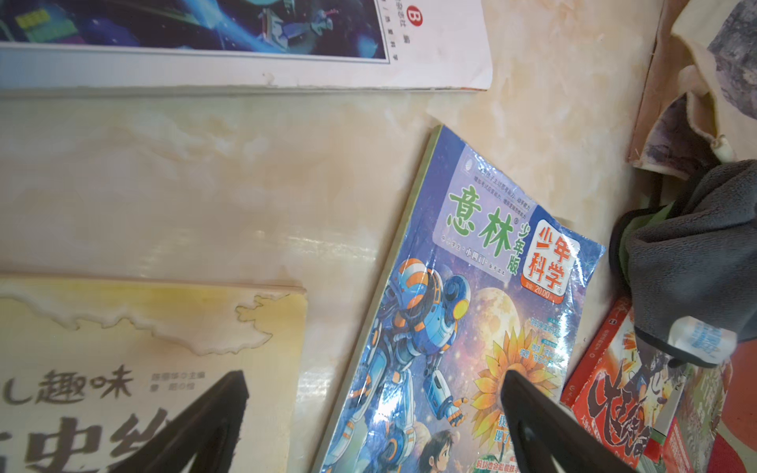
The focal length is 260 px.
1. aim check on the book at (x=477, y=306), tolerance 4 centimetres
no
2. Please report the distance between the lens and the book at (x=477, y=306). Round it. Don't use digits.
eighteen centimetres
